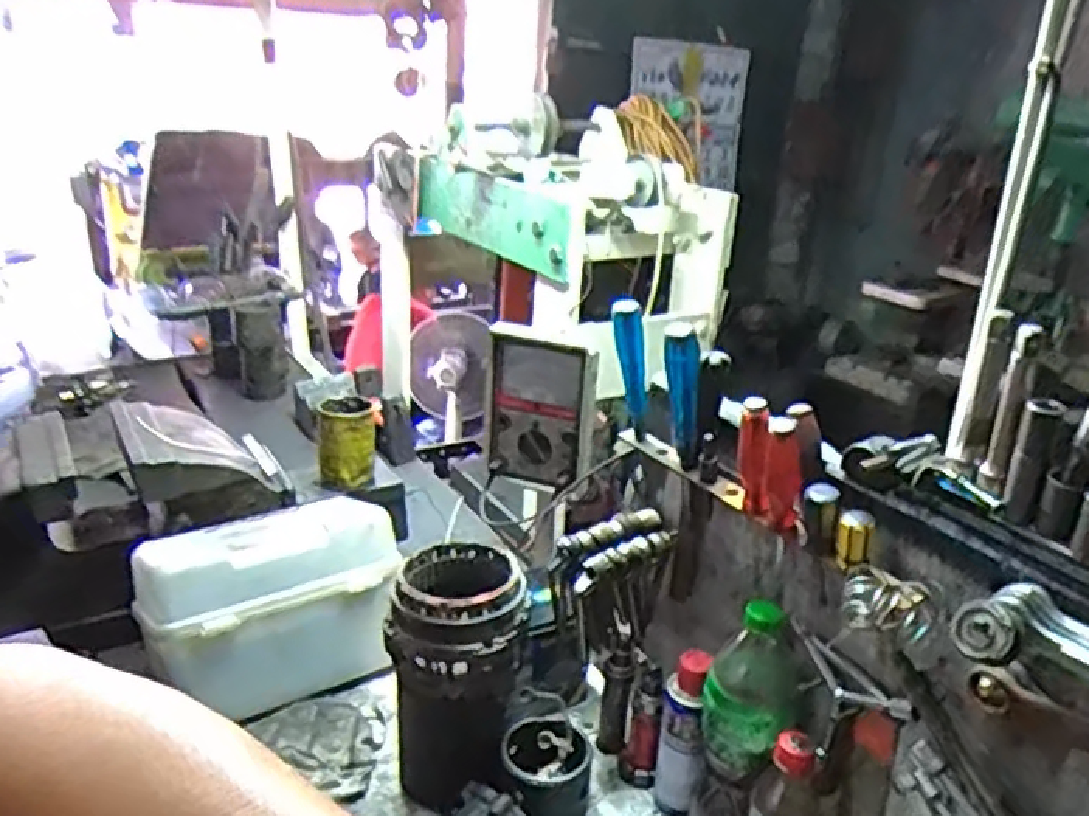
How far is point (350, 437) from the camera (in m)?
1.159
